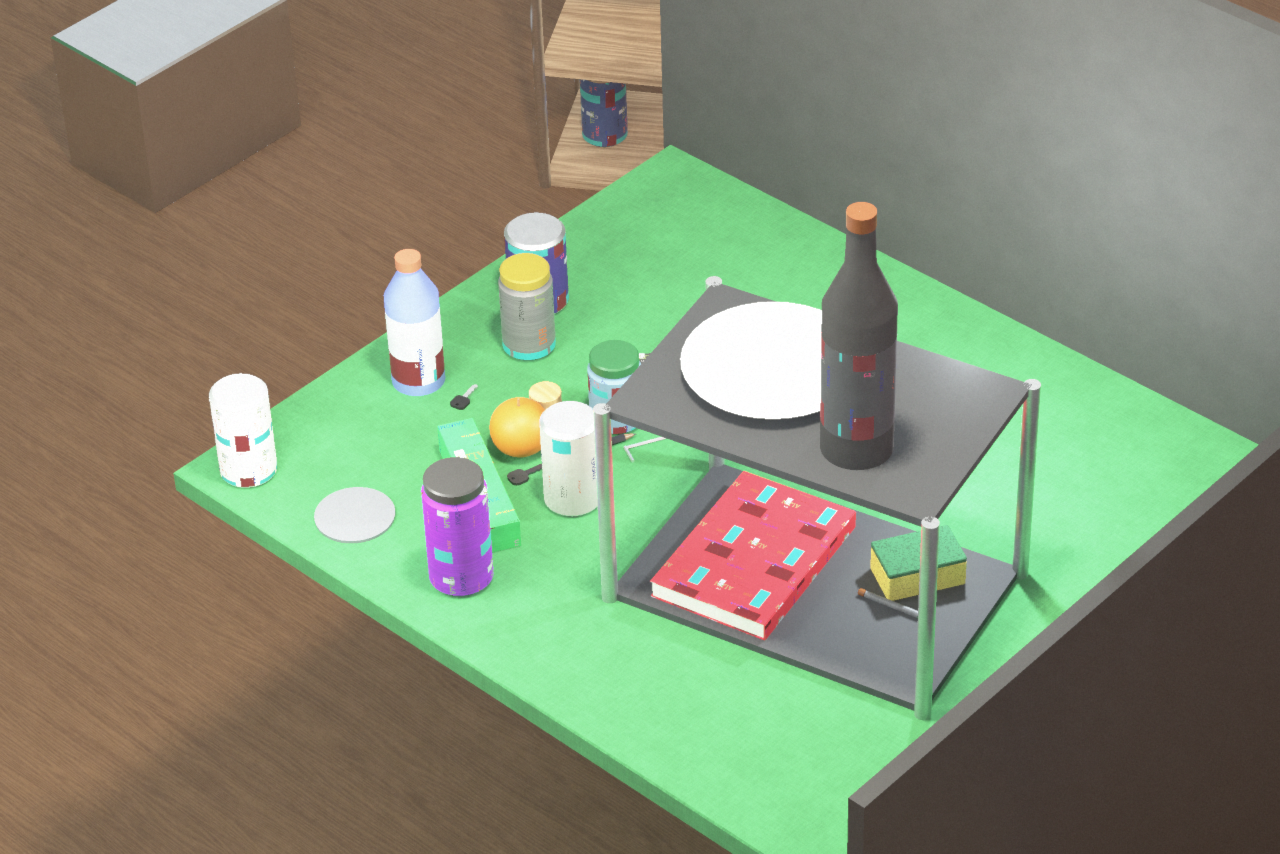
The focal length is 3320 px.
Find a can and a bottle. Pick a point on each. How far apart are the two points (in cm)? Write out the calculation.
Can: at (568, 458), depth ≈ 369.4 cm
Bottle: at (414, 328), depth ≈ 385.9 cm
Offset across the image ≈ 23.6 cm
Depth offset = 385.9 - 369.4 = 16.5 cm
Total distance = √(offset across the image² + depth offset²) = √(23.6² + 16.5²) = 28.8 cm
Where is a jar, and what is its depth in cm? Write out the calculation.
Location: (457, 526)
Opposite edges: (451, 457), (462, 595)
Span in the image = √((462 - 451)² + (595 - 457)²) = 138 px
True span ≈ 15.9 cm
Distance from the camera = focal length × true span / span in the image = 3320 × 15.9 / 138 = 382.5 cm
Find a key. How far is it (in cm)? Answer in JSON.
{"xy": [462, 400], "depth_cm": 391.1}
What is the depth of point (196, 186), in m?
5.697
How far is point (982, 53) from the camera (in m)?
3.810
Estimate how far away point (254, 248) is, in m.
5.571
